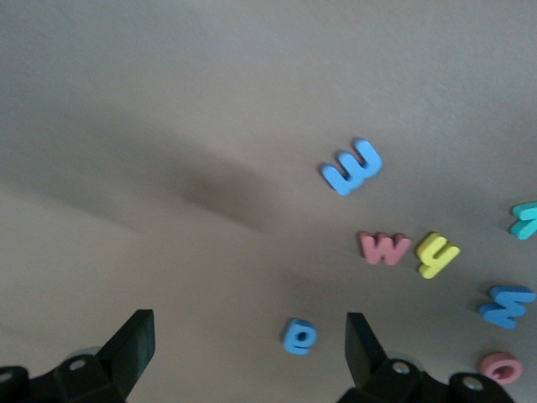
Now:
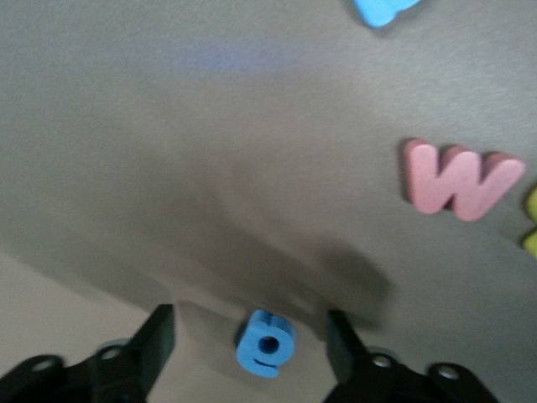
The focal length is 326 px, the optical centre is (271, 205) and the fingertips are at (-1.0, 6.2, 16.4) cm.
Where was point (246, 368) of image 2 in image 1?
[288, 350]
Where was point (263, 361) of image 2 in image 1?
[297, 345]
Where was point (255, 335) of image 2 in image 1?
[293, 331]
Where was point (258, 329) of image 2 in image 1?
[295, 328]
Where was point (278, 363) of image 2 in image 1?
[307, 345]
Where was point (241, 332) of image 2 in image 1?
[284, 331]
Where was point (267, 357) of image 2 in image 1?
[301, 343]
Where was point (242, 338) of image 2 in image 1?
[286, 333]
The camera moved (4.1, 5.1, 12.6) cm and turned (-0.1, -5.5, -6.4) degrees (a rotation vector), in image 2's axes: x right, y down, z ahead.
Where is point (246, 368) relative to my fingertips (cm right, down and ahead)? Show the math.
Match in image 1: (288, 350)
Lens distortion: small
With the camera's turn undone = (288, 350) rotated by (0.1, 5.5, 6.4) degrees = (303, 353)
Disparity in x = 303 - 246 = 57 px
Pixels from centre = 303 - 271 = 32 px
Depth = (focal length * move right - pixels from centre * move ahead) / disparity = (326 * 4.1 - 32 * 12.6) / 57 = (1336.6 - 403.2) / 57 = 933.4 / 57 = 16.4 cm
Right of the camera = (x - centre x) * depth / focal length = (246 - 271) * 16.4 / 326 = -1.3 cm
Down from the camera = (y - centre y) * depth / focal length = (368 - 205) * 16.4 / 326 = 8.2 cm
From the fingertips = (right, down, depth) - fingertips = (-1.3, 8.2, 16.4) - (-1.0, 6.2, 16.4) = (-0.3, 2.0, 0.0) cm
Would the fingertips close on that exact spot? no
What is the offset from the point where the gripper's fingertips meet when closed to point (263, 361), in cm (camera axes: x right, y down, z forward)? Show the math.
Match in image 1: (297, 345)
Lens distortion: small
With the camera's turn undone = (297, 345) rotated by (0.1, 5.5, 6.4) degrees = (313, 350)
Disparity in x = 313 - 263 = 50 px
Pixels from centre = 313 - 271 = 42 px
Depth = (focal length * move right - pixels from centre * move ahead) / disparity = (326 * 4.1 - 42 * 12.6) / 50 = (1336.6 - 529.2) / 50 = 807.4 / 50 = 16.1 cm
Right of the camera = (x - centre x) * depth / focal length = (263 - 271) * 16.1 / 326 = -0.4 cm
Down from the camera = (y - centre y) * depth / focal length = (361 - 205) * 16.1 / 326 = 7.7 cm
From the fingertips = (right, down, depth) - fingertips = (-0.4, 7.7, 16.1) - (-1.0, 6.2, 16.4) = (0.6, 1.5, -0.3) cm
Would the fingertips close on that exact spot? maybe
